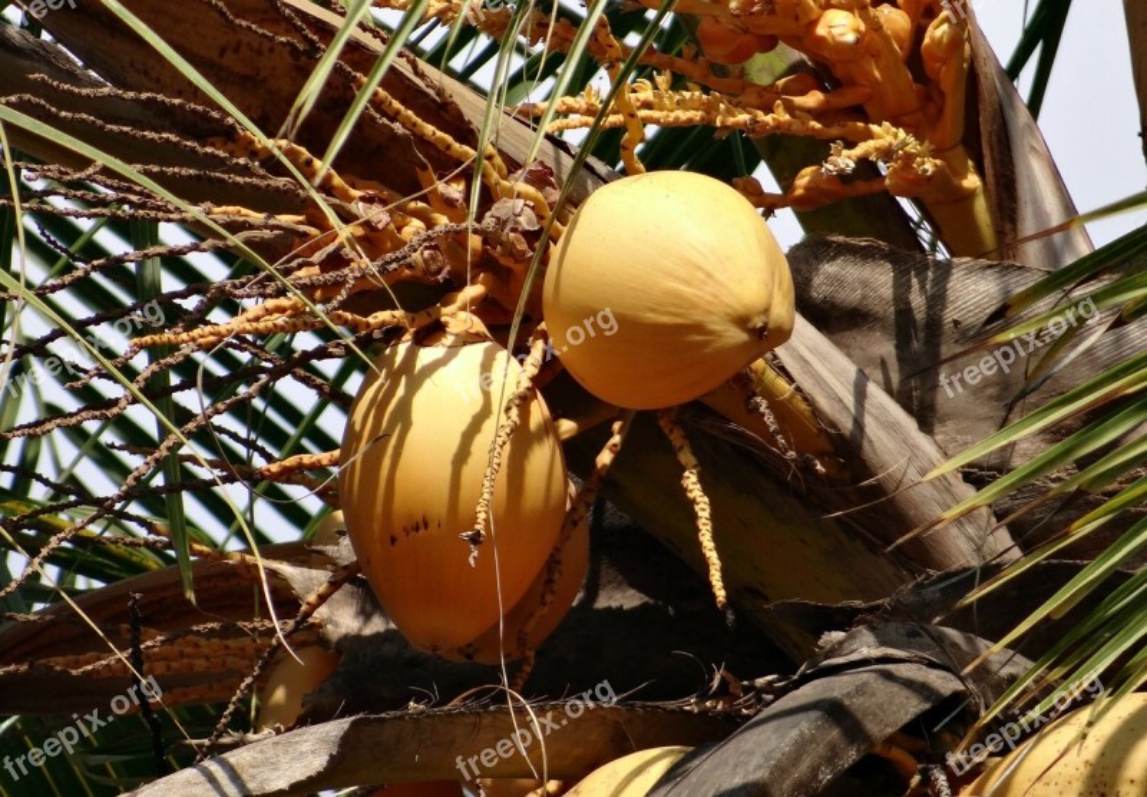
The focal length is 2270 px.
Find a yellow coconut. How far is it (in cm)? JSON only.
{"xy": [442, 488], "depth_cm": 162.8}
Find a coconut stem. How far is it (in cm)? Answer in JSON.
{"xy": [565, 533], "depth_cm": 174.6}
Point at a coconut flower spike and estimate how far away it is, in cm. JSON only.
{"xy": [505, 436], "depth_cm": 159.8}
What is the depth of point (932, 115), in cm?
195.2
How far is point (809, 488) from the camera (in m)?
1.808
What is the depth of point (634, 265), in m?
1.615
